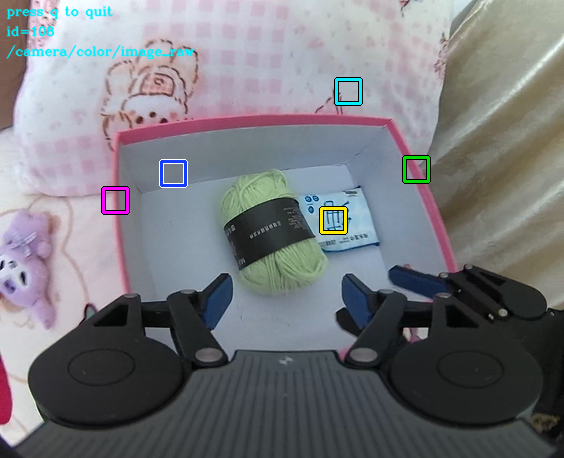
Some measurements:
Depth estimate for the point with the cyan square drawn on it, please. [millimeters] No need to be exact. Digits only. 294
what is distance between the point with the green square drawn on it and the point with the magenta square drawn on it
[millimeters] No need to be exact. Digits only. 284
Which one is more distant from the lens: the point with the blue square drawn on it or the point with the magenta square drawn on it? point with the blue square drawn on it
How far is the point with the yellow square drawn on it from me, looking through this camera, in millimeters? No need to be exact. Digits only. 302
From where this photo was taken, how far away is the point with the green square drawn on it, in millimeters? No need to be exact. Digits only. 261
